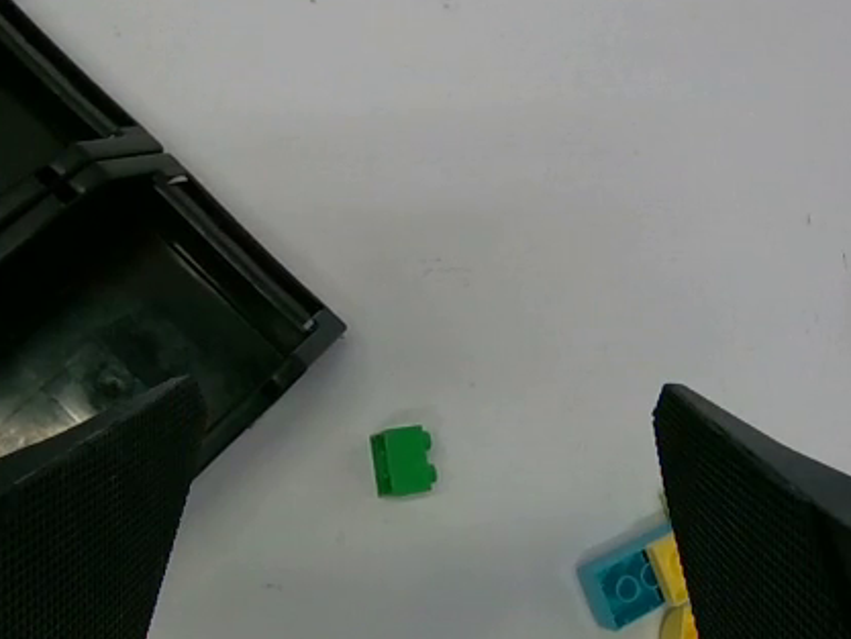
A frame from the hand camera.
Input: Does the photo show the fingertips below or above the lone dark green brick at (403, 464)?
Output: above
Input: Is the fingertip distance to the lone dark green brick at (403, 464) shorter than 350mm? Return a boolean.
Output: true
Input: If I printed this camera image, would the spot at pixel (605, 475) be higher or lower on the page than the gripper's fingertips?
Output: lower
